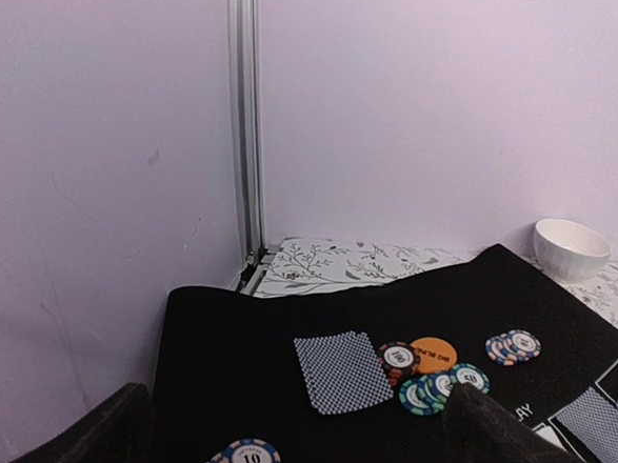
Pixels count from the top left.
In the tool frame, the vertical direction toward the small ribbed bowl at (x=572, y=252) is down.
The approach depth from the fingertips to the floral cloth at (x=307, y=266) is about 33.8 centimetres.
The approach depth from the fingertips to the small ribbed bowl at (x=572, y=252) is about 24.1 centimetres.
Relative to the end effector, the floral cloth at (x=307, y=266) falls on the right.
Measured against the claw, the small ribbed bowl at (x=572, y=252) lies right.
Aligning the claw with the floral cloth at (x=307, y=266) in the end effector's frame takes 1.2 centimetres to the right and 16.2 centimetres down.
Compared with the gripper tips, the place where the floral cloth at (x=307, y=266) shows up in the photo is higher.
